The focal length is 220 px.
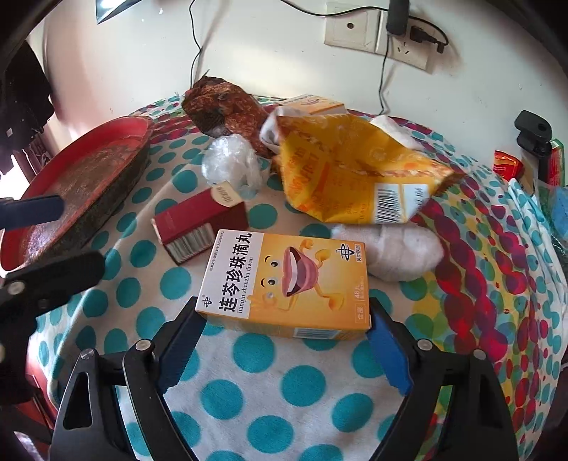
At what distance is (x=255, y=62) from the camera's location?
306 mm

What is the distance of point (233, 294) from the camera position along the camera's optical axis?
0.10 metres

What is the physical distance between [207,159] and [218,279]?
0.330 feet

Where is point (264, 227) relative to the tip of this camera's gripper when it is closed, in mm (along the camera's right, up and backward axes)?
(-15, 45, -32)

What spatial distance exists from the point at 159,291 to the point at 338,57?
0.40m

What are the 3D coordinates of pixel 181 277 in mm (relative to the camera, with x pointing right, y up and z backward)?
(-69, -26, -136)

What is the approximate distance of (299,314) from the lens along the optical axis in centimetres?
9.3

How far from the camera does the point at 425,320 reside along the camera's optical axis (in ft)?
0.38

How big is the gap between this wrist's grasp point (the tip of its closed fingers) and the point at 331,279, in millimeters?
39

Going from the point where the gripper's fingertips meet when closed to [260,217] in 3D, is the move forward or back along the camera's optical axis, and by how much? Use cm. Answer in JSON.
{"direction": "forward", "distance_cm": 3.8}

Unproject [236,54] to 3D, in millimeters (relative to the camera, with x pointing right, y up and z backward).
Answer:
(-92, 356, -300)

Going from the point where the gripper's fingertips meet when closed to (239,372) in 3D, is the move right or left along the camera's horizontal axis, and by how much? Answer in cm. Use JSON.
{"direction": "left", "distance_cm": 2.6}

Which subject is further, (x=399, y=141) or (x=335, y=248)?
(x=399, y=141)

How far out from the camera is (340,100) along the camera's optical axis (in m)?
0.32

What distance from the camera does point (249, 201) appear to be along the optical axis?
17.8 centimetres

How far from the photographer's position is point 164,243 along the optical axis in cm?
12.1

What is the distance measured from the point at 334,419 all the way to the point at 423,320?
84 millimetres

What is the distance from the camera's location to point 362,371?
0.10m

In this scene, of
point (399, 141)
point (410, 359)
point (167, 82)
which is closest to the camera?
point (410, 359)

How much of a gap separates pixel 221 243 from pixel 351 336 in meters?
0.08

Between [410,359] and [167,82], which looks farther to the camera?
[167,82]

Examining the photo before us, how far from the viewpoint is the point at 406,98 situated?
264mm

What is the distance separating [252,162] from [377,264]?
0.360ft

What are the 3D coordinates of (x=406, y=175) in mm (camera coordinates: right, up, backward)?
(67, 35, -102)

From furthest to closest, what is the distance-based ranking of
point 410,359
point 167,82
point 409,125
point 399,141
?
point 167,82, point 409,125, point 399,141, point 410,359

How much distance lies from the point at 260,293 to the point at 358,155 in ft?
0.30

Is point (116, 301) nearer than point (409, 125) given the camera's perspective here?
Yes
